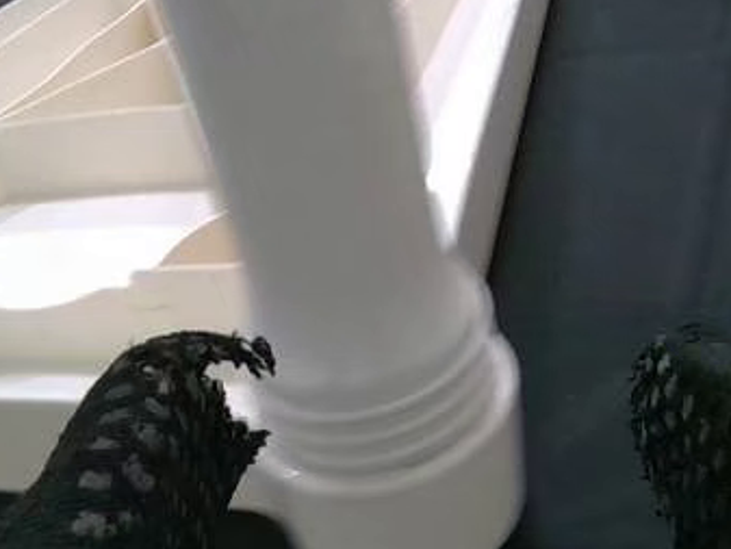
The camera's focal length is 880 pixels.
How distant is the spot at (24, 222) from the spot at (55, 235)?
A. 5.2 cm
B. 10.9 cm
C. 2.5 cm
C.
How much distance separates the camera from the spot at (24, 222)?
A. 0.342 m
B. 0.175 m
A.
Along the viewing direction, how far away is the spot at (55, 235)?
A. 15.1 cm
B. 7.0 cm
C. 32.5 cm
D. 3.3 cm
C.
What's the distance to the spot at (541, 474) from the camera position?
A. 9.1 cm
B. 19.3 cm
B.
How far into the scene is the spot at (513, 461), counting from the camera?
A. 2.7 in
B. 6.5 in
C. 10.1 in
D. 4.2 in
B.
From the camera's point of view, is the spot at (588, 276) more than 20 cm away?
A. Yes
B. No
A.
